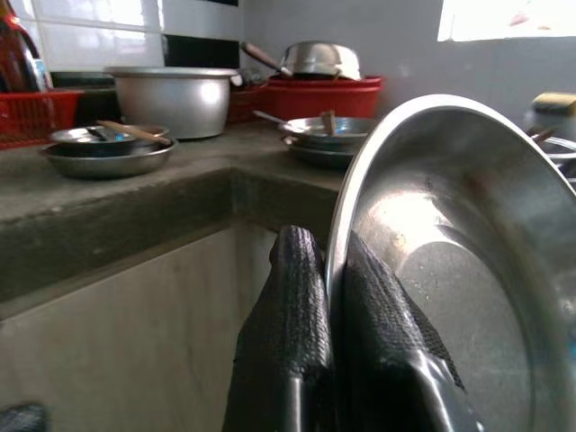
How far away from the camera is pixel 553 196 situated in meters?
0.166

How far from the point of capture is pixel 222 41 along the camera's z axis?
1.071 m

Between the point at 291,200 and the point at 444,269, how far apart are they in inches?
11.64

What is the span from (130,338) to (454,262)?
0.398 meters

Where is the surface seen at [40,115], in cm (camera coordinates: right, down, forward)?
(-40.7, -15.4, 59.7)

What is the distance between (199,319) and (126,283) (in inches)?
5.31

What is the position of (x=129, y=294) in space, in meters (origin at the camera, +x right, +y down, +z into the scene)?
(-0.182, 0.097, 0.416)

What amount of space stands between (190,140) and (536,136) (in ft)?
1.731

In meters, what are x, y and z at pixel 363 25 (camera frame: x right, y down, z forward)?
(0.181, -0.447, 0.887)

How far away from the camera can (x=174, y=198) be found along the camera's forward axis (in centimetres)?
43.0

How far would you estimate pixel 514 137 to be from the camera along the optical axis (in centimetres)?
15.1

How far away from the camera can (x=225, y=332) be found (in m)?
0.555

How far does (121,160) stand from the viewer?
40.4 cm

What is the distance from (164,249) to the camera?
438 millimetres

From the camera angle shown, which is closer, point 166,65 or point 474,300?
point 474,300

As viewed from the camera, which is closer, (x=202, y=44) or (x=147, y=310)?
(x=147, y=310)

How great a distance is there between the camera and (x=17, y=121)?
0.578 m

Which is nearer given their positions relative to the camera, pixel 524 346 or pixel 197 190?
pixel 524 346

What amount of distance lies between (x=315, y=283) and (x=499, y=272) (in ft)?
0.460

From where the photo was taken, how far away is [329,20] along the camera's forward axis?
931 millimetres

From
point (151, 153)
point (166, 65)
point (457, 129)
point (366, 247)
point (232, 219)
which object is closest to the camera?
point (366, 247)

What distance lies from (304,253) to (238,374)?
1.10 inches

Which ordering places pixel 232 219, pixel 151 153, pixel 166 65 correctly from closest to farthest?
pixel 151 153 < pixel 232 219 < pixel 166 65
